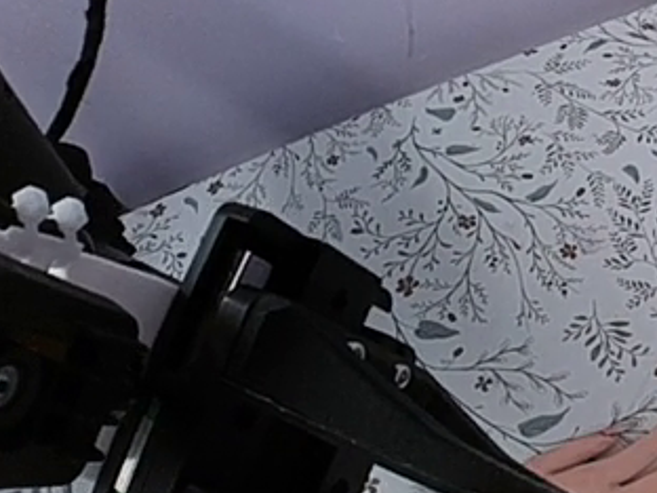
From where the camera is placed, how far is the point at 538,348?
0.48 m

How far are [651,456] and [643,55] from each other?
43.6 centimetres

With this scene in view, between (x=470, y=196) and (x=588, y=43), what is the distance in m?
0.24

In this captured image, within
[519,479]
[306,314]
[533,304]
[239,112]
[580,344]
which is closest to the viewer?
[519,479]

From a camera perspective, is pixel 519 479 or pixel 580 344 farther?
pixel 580 344

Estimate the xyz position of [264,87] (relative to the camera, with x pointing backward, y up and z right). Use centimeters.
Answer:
(-74.1, 16.5, -6.9)

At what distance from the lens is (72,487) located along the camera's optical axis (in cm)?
51.8

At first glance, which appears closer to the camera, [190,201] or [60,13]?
[60,13]

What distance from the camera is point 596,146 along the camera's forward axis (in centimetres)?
58.6

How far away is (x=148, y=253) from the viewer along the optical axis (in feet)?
2.21

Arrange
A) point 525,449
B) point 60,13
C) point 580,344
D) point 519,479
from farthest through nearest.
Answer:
point 60,13 > point 580,344 > point 525,449 > point 519,479

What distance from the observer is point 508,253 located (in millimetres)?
539

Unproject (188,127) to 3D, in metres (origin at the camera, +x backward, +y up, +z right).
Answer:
(-0.751, 0.124, -0.151)

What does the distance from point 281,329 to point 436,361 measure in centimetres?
36.7

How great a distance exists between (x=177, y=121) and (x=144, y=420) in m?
0.62

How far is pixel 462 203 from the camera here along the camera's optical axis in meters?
0.59

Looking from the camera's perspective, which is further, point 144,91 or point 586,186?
point 144,91

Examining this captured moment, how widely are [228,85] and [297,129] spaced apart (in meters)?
0.10

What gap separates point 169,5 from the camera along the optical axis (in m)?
0.66

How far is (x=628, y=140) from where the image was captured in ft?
1.90

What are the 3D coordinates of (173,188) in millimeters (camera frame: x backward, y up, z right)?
(-797, 63, -175)

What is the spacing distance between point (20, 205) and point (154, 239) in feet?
1.86

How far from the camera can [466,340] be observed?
1.644ft
